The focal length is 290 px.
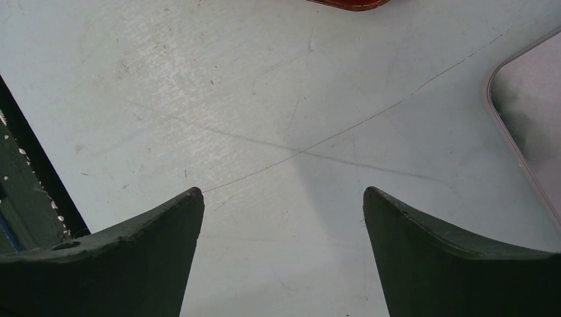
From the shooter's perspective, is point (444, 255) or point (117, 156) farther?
point (117, 156)

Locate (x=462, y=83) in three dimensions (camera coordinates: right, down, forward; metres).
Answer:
(0.118, -0.050, 0.186)

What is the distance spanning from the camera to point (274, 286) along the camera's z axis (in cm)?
24.0

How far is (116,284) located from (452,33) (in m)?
0.218

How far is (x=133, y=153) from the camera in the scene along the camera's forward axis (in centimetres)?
23.4

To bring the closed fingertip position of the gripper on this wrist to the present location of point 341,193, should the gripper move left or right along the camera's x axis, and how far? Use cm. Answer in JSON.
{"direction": "right", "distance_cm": 4.4}

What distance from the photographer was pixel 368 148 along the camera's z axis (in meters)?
0.204

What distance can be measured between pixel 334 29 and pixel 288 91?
0.168ft

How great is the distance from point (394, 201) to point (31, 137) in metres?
0.299

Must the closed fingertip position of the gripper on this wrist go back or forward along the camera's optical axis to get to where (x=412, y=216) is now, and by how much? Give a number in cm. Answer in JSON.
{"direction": "back", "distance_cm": 4.9}

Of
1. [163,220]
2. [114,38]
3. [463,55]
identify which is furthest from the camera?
[114,38]

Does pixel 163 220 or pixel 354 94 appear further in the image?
pixel 354 94

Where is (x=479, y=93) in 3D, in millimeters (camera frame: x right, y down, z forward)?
(130, -43, 186)

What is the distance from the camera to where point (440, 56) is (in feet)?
0.606

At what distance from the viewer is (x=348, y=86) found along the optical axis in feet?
0.648

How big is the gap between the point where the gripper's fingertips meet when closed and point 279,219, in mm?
83

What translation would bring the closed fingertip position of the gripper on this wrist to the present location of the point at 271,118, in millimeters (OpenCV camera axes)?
(-8, -48, 61)

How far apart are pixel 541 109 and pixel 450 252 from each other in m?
0.176

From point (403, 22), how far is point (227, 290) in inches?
9.84

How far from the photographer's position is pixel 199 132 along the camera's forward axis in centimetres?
22.1

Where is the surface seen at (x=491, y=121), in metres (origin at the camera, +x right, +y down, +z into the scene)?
(0.139, -0.025, 0.188)

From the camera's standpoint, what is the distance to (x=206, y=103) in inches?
8.49

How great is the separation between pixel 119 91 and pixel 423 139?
0.233 metres

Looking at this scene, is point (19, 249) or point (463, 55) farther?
point (19, 249)

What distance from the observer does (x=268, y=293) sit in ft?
0.796

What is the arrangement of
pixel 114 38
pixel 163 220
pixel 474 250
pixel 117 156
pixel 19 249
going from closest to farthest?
1. pixel 474 250
2. pixel 163 220
3. pixel 114 38
4. pixel 117 156
5. pixel 19 249

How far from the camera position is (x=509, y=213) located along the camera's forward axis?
0.199m
